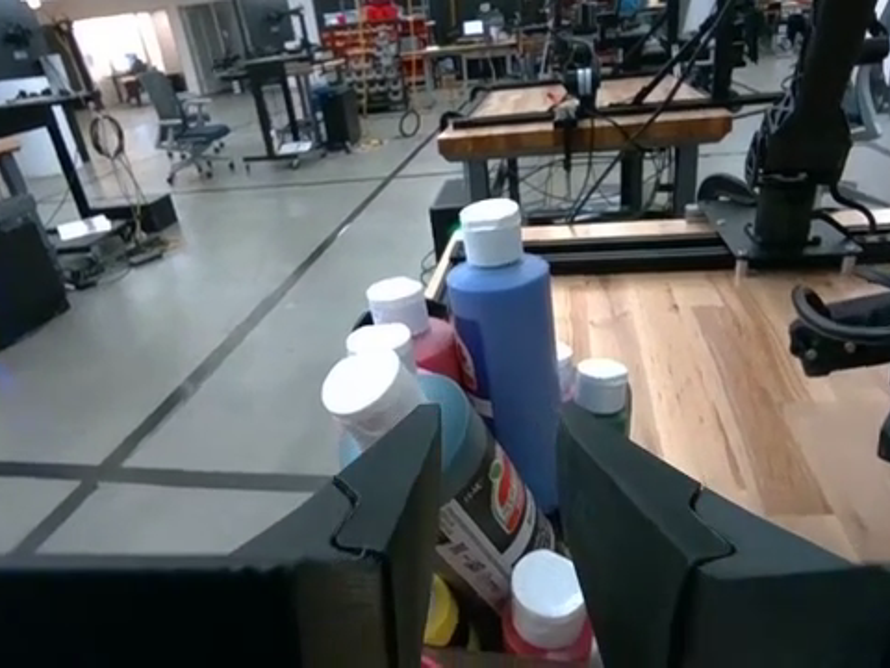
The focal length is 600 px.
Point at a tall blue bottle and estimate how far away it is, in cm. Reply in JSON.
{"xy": [497, 286], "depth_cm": 27.1}
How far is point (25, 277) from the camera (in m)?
2.974
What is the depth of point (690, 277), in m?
0.669
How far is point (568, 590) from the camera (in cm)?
20.7
